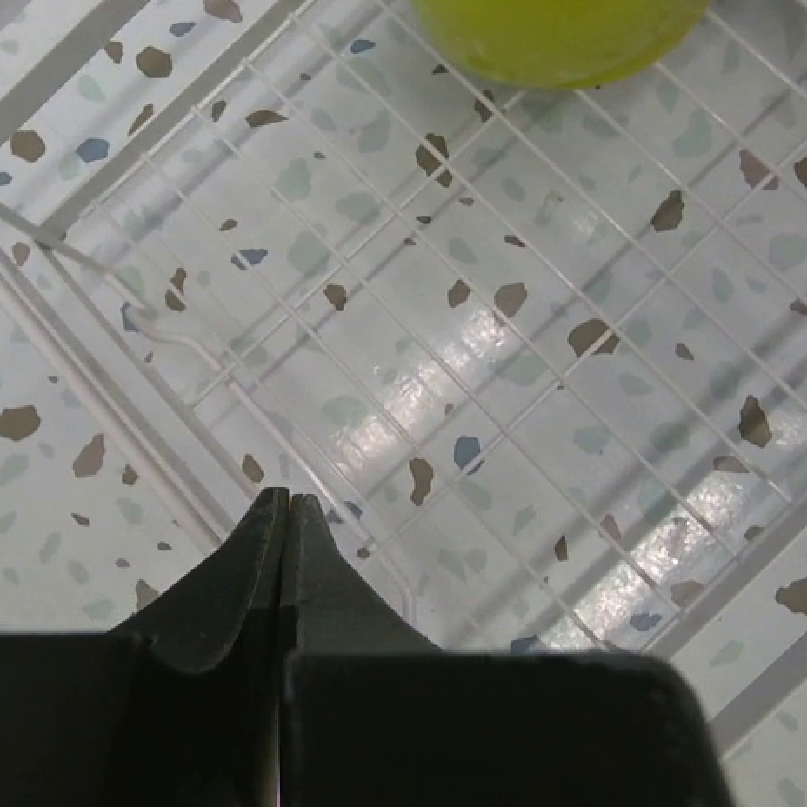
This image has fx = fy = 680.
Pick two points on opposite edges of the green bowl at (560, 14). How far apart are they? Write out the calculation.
Physical span ≈ 9.2 cm
Edges: (426, 31), (689, 31)
Span in pixels = 689 − 426 = 263 px
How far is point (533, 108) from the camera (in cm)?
29.3
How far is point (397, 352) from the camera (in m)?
0.288
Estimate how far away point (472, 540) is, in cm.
27.7
